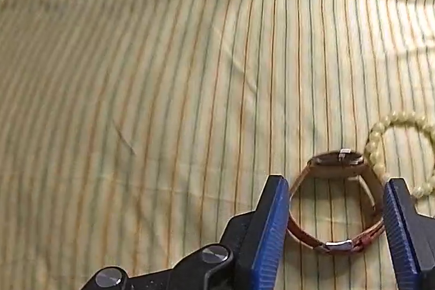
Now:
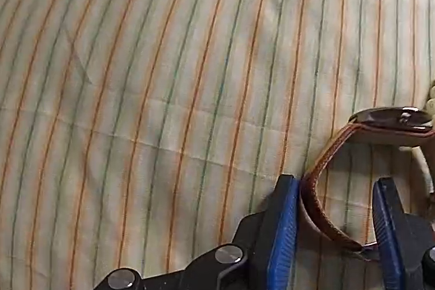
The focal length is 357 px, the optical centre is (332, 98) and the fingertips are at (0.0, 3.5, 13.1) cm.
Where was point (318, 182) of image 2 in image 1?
[294, 206]
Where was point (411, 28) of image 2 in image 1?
[350, 94]
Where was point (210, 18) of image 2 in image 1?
[211, 106]
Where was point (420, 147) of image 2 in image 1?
[361, 176]
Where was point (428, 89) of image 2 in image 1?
[367, 136]
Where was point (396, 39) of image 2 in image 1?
[340, 104]
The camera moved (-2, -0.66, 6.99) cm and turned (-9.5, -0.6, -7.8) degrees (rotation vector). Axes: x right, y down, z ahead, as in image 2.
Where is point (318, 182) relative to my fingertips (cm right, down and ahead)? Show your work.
Same point in image 1: (294, 206)
Lens distortion: too large to triangulate
Estimated depth ≈ 13.0 cm
Right of the camera = (x - centre x) * depth / focal length = (318 - 332) * 13.0 / 357 = -0.5 cm
Down from the camera = (y - centre y) * depth / focal length = (182 - 98) * 13.0 / 357 = 3.1 cm
From the fingertips = (right, down, depth) - fingertips = (-0.5, 3.1, 13.0) - (0.0, 3.5, 13.1) = (-0.5, -0.4, -0.1) cm
Between the fingers? yes
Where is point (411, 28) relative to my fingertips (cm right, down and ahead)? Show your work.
Same point in image 1: (350, 94)
Lens distortion: small
Corrected for the turn = (350, 94) rotated by (9.5, 0.6, 7.8) degrees = (359, 37)
Disparity in x = 359 - 411 = -52 px
Pixels from centre = 359 - 332 = 27 px
Depth = (focal length * move right - pixels from centre * move ahead) / disparity = (357 * (-2) - 27 * 6.99) / (-52) = (-714 - 188.73) / (-52) = -902.73 / (-52) = 17.4 cm
Right of the camera ≈ 4.0 cm
Down from the camera ≈ -3.5 cm
From the fingertips = (right, down, depth) - fingertips = (4.0, -3.5, 17.4) - (0.0, 3.5, 13.1) = (4.0, -7.0, 4.3) cm
Between the fingers? no
